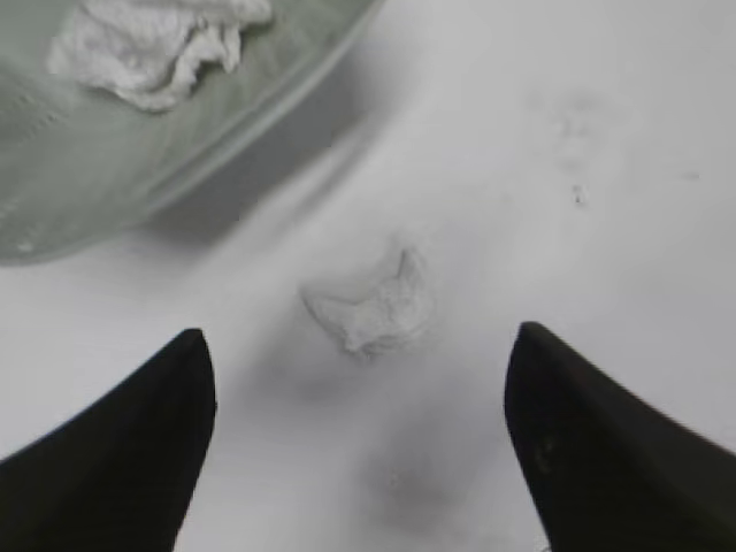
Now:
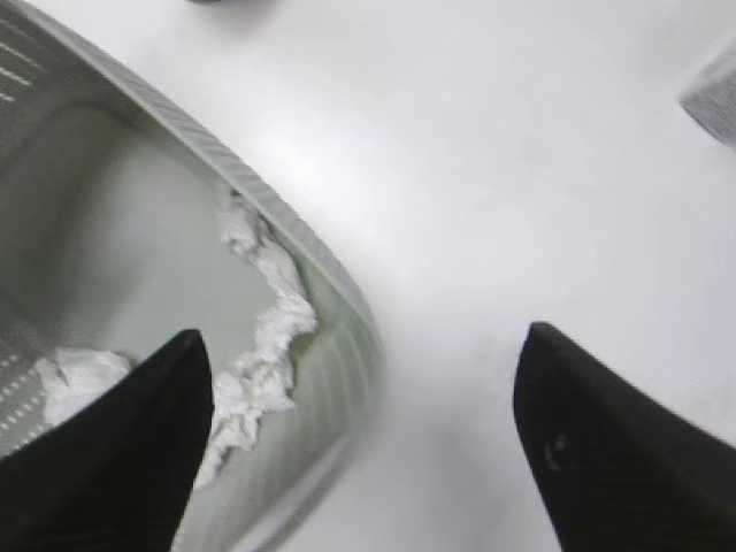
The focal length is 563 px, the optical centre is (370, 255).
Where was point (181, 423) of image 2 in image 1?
on the gripper
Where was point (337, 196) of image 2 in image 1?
out of view
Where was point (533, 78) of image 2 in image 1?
out of view
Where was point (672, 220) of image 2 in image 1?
out of view
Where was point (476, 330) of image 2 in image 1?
[557, 23]
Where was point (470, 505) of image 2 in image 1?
[502, 264]
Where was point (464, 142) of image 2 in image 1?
out of view
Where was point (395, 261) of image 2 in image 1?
out of view
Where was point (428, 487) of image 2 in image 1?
[452, 234]
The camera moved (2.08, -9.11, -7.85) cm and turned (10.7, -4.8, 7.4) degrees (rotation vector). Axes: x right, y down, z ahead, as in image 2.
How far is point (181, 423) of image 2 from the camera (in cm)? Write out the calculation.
Same point in image 1: it moves with the camera, so can't triangulate
Depth ≈ 10.3 cm
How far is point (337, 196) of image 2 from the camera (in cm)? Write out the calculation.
Same point in image 1: out of view, so can't triangulate
Depth ≈ 28.7 cm
